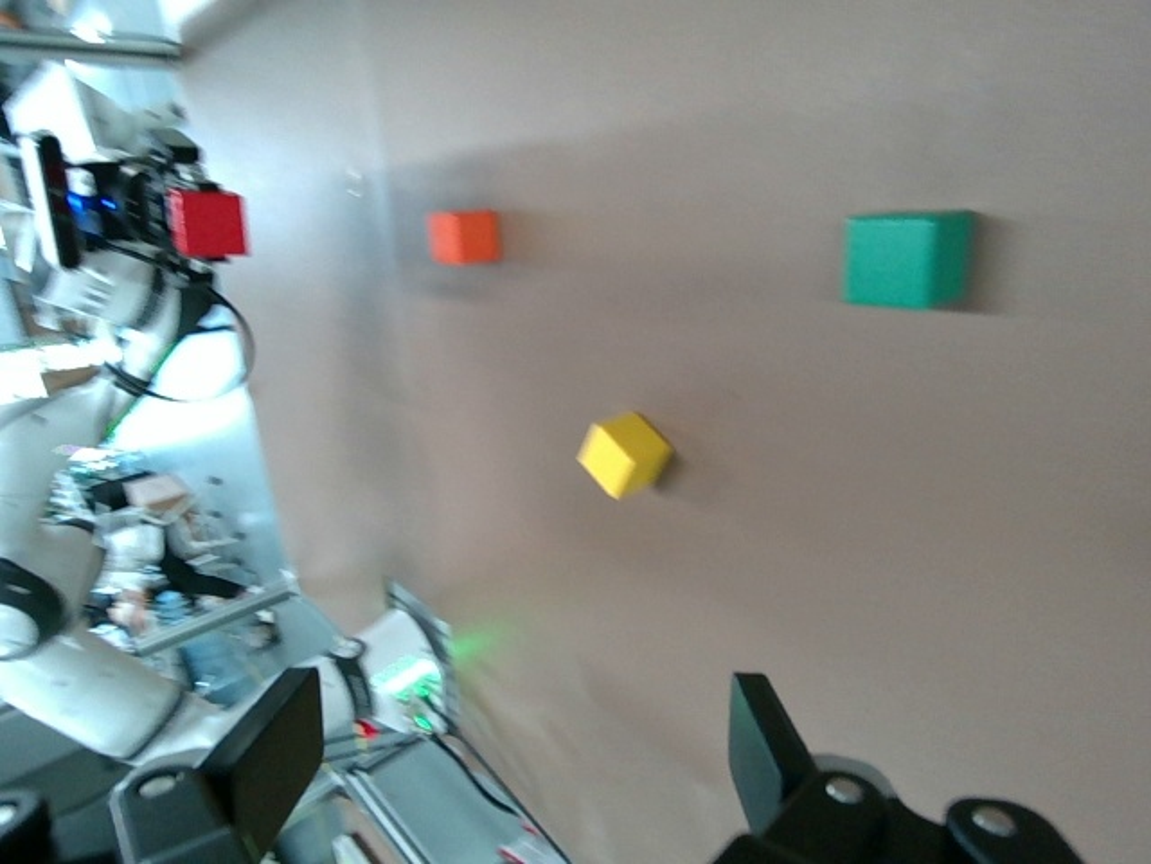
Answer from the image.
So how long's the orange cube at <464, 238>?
71 mm end to end.

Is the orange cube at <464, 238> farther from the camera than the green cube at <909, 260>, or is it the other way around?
I'd go with the orange cube.

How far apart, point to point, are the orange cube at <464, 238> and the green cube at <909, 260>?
Close to 449 mm.

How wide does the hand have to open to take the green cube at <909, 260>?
Approximately 67 mm.

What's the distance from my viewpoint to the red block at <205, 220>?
583 mm or so.

